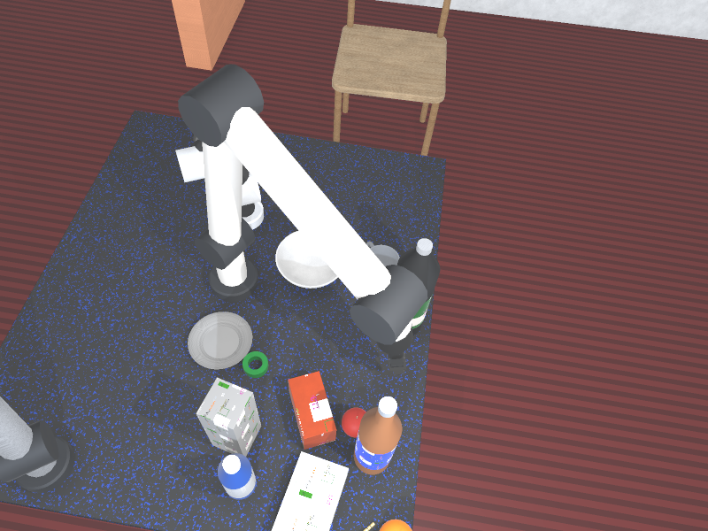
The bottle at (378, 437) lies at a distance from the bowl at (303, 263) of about 56 centimetres.
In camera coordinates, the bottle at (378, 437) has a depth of 96 centimetres.
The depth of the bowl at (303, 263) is 140 centimetres.
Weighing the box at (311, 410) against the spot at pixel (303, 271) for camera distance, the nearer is the box at (311, 410).
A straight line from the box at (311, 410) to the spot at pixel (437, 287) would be 116 centimetres long.
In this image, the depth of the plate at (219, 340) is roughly 127 centimetres.
